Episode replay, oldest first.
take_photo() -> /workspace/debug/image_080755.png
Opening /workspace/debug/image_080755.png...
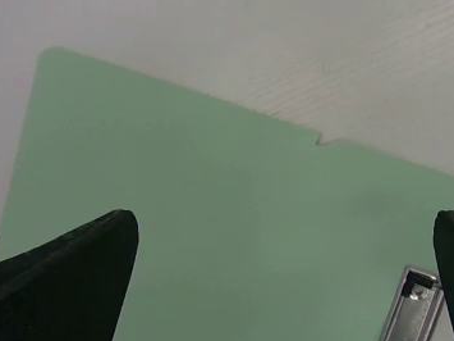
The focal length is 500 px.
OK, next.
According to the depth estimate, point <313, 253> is 12.4 in from the camera.
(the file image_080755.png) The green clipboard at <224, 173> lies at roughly 13.1 in from the camera.
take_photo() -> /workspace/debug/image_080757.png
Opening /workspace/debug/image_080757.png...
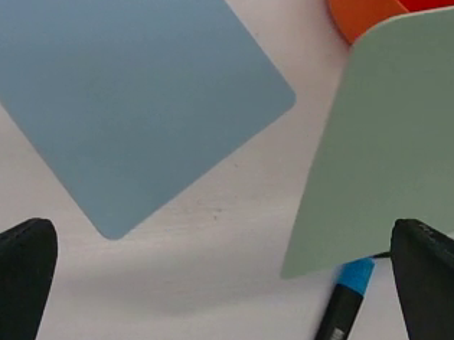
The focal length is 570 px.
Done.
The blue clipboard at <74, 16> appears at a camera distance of 17.9 in.
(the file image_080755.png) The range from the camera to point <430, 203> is 11.4 in.
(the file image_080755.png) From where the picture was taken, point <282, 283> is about 12.8 in away.
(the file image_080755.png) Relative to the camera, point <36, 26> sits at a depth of 14.5 in.
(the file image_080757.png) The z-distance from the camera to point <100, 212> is 16.7 in.
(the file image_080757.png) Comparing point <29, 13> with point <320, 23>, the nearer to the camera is point <29, 13>.
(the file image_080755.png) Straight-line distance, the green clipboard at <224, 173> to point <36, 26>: 6.7 in.
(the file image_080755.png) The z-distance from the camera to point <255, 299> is 13.1 in.
